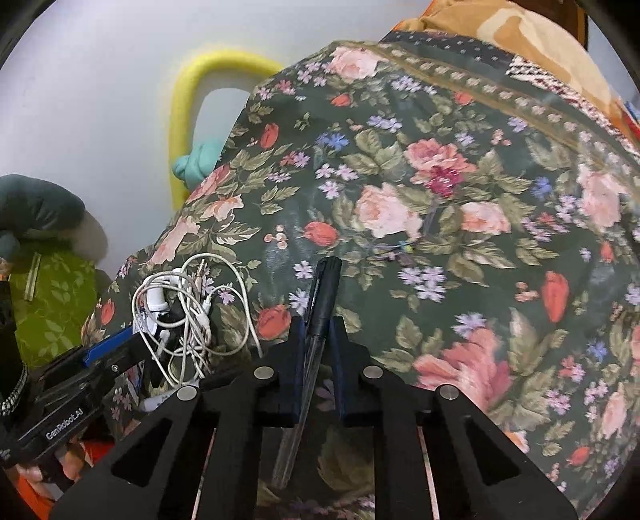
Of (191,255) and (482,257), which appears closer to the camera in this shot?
(482,257)

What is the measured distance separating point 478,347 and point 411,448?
0.067m

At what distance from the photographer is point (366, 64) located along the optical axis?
0.188m

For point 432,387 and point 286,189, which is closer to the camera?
point 432,387

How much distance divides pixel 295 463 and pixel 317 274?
0.108 meters

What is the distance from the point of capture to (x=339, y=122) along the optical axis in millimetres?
181

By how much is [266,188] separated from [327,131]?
0.069m

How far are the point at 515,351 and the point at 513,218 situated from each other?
89 millimetres

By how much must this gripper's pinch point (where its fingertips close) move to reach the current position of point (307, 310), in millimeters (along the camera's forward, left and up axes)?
(12, 4, 10)

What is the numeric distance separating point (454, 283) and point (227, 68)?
822 mm

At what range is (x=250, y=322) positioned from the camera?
140 millimetres

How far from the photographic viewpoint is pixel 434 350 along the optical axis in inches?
3.94

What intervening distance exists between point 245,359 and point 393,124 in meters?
0.219

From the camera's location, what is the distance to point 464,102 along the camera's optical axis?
0.535ft

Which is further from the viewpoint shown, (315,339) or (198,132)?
(198,132)

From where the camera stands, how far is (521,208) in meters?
0.123

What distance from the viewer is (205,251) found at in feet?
0.517

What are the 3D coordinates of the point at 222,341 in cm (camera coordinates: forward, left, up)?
(14.3, 5.6, -4.8)

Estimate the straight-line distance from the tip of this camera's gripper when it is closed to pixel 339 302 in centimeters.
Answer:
2.5

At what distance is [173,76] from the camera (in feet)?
1.570

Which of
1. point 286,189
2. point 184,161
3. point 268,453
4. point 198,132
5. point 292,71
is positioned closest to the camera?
point 268,453

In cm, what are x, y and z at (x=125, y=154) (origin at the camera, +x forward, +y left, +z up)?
(52.7, 56.0, 33.0)

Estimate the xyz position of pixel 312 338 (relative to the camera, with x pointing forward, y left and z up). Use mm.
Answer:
(127, 0, -39)

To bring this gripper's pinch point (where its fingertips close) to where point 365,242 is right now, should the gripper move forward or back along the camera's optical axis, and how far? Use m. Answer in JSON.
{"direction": "forward", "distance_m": 0.028}

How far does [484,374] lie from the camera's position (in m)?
0.082

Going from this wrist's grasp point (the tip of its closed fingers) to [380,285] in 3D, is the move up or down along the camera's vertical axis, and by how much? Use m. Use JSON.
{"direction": "up", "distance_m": 0.024}

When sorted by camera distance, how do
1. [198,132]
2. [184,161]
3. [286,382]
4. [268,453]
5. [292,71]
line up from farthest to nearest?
[198,132] > [184,161] > [292,71] > [268,453] > [286,382]
